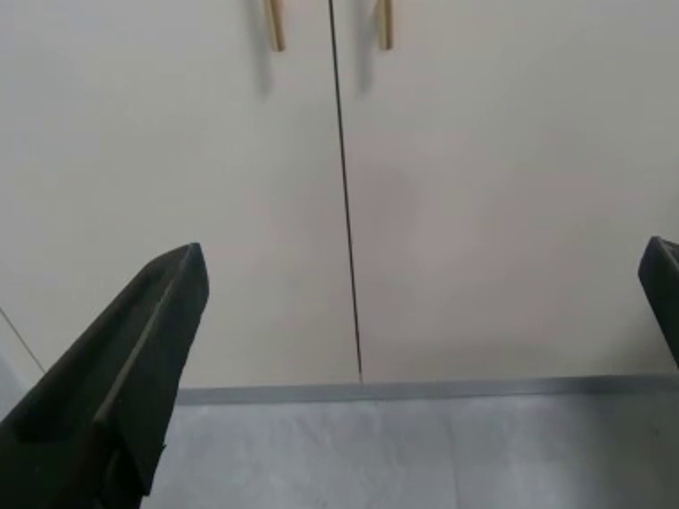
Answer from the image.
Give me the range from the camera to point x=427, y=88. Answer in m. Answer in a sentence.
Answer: The distance between the lens and point x=427, y=88 is 0.494 meters.
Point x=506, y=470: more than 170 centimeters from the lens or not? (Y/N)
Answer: N
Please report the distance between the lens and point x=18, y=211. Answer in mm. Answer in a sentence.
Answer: Measured from the camera, point x=18, y=211 is 579 millimeters away.
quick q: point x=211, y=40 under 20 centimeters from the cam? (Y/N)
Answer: N
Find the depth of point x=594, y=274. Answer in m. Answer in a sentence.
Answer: Seen from the camera, point x=594, y=274 lies at a depth of 0.635 meters.
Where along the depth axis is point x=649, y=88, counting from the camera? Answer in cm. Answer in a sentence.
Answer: From the lens, point x=649, y=88 is about 49.0 centimeters away.
